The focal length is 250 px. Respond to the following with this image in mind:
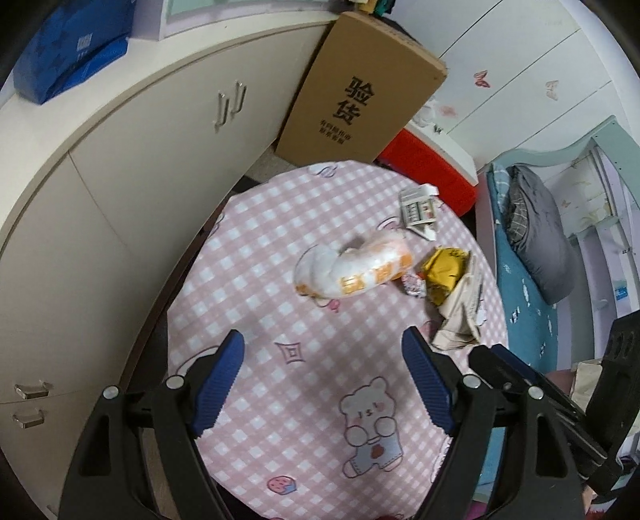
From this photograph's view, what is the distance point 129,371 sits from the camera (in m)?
0.603

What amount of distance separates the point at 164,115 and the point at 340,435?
20.42 inches

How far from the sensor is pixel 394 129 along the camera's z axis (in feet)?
2.819

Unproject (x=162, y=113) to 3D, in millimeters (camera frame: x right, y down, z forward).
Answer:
(-260, -252, 277)

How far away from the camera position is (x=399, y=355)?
0.279m

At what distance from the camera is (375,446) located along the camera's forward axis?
22.8cm

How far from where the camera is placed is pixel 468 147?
1.344 m

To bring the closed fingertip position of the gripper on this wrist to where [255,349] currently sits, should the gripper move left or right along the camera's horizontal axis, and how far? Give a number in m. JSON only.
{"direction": "left", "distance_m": 0.063}

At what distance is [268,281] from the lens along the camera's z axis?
246 millimetres

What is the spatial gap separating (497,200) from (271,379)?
1612 mm

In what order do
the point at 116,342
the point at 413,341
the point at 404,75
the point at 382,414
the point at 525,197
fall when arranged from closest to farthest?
the point at 413,341
the point at 382,414
the point at 116,342
the point at 404,75
the point at 525,197

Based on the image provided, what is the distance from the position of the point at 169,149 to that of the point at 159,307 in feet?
1.939

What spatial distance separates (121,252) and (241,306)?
376 millimetres

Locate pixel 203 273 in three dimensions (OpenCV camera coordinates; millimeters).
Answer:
(-116, 5, 221)

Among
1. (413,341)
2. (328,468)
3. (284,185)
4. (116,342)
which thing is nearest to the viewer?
(413,341)

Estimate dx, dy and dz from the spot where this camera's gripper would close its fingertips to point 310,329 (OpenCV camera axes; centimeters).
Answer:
(-1.2, 2.9, 11.7)

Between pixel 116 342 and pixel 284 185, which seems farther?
pixel 116 342

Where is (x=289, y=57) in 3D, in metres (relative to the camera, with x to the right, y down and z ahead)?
(-0.101, -0.634, 0.533)

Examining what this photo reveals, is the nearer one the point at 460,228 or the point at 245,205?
the point at 245,205

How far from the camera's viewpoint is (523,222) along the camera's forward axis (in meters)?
1.004

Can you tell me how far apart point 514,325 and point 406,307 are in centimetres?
104.1

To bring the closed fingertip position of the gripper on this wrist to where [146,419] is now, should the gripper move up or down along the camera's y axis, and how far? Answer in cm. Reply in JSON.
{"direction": "down", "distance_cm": 1.8}

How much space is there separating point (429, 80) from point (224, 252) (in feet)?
2.833

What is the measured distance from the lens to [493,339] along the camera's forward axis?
370 mm

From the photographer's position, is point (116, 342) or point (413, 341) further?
point (116, 342)

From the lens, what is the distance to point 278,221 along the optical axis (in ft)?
0.894

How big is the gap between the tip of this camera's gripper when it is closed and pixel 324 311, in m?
0.129
